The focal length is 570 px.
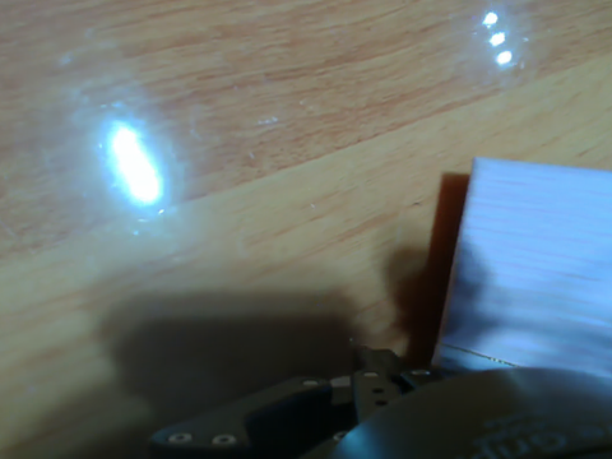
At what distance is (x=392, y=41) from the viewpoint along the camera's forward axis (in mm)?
244

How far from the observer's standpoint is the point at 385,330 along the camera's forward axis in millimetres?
242

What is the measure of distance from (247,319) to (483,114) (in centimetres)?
13.5

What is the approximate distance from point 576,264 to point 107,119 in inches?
6.68

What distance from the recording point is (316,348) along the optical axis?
0.23 m

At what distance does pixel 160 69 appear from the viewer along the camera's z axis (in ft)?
0.71

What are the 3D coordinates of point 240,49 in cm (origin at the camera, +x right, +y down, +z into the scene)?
(-2.6, -7.1, 22.6)

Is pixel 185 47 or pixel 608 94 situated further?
pixel 608 94

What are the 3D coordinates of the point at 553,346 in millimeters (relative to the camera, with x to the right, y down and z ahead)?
(80, 38, 191)

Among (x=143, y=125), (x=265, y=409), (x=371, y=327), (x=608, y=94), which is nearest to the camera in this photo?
(x=265, y=409)

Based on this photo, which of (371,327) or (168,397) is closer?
(168,397)

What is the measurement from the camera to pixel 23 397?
0.20m

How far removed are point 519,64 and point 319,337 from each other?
0.15 m

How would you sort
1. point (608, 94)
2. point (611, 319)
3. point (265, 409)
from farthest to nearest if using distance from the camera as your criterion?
point (608, 94)
point (611, 319)
point (265, 409)

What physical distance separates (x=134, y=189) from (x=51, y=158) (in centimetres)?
3.1

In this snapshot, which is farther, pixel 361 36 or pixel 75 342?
pixel 361 36

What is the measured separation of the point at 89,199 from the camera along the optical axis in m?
0.21

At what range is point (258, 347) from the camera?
226mm

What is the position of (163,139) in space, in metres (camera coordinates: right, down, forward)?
(-0.054, -0.034, 0.217)

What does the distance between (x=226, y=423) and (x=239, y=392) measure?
0.11 metres

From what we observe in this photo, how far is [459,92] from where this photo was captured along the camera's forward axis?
0.25 meters

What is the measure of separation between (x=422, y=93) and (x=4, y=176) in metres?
0.17

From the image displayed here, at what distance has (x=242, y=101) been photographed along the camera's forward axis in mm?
226
